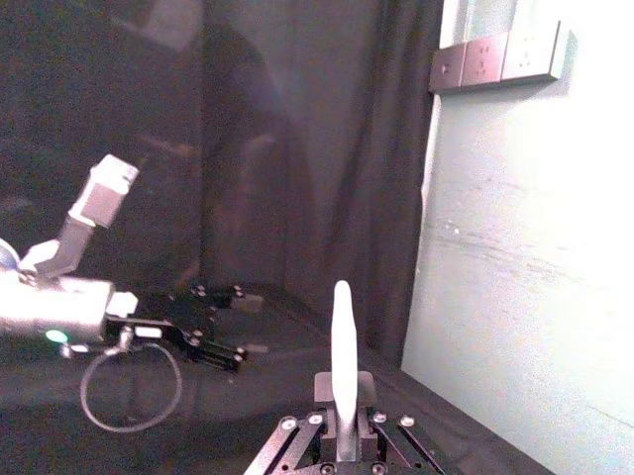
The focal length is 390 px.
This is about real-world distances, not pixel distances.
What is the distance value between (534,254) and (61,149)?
0.867 meters

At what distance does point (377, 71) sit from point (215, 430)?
76.4 cm

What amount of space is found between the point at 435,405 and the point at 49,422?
1.386 feet

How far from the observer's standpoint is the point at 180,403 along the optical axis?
434 millimetres

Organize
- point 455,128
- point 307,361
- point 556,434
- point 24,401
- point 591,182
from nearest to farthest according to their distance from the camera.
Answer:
point 24,401
point 307,361
point 591,182
point 556,434
point 455,128

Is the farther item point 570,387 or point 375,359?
point 570,387

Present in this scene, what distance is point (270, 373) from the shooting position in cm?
51.8

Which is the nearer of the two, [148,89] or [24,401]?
[24,401]

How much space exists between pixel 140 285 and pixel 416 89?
72.4 cm

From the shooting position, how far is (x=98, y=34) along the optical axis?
2.191 feet

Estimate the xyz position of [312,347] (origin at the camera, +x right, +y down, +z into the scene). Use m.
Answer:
(-0.005, 0.169, 0.603)

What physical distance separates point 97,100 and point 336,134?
0.467 meters

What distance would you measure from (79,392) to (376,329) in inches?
25.80

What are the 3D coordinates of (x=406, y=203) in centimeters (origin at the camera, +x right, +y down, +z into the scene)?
(20.5, -8.0, 88.6)

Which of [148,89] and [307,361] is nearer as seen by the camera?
[307,361]

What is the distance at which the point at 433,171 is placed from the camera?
895mm

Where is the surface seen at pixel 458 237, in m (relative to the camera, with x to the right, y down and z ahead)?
(0.306, -0.001, 0.840)

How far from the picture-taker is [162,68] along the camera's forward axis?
0.716m

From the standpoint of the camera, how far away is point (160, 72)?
71.7cm

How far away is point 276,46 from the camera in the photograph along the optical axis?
77.9 cm

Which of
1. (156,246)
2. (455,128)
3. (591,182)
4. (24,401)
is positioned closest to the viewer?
(24,401)

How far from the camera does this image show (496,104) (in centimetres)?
76.4

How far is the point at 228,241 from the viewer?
2.795 ft
